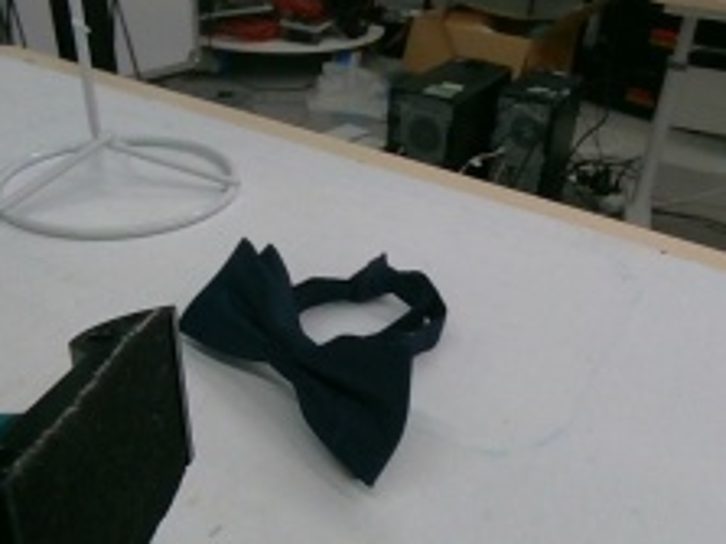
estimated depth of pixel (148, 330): 9 cm
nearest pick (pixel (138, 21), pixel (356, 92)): pixel (138, 21)
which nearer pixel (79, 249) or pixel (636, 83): pixel (79, 249)
